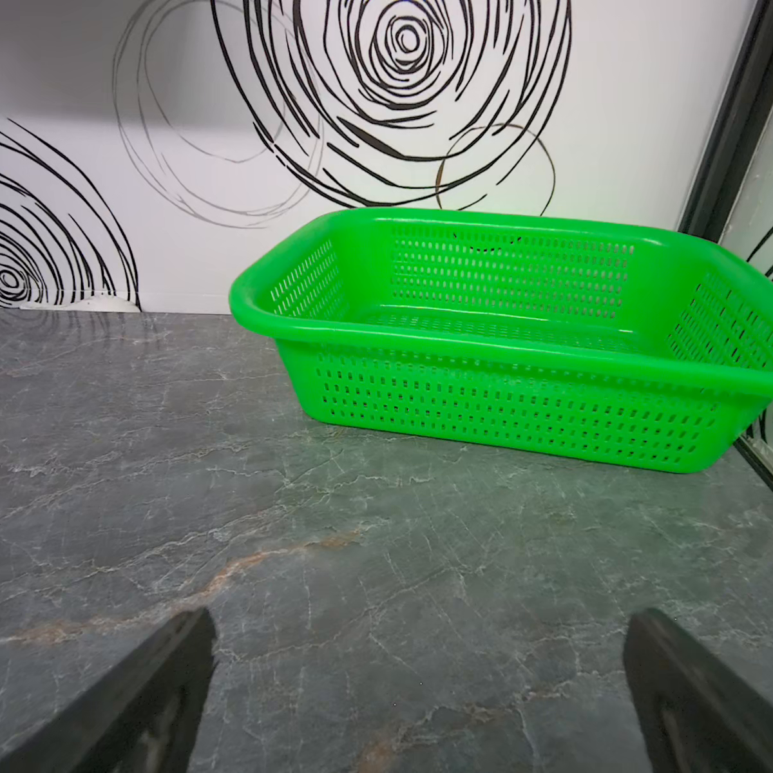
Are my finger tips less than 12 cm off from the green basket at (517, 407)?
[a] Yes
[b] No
[b]
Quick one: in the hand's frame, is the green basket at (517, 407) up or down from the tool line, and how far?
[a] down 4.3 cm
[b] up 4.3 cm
[a]
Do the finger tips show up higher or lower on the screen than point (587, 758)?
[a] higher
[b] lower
[a]
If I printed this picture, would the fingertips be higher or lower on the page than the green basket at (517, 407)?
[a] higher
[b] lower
[b]
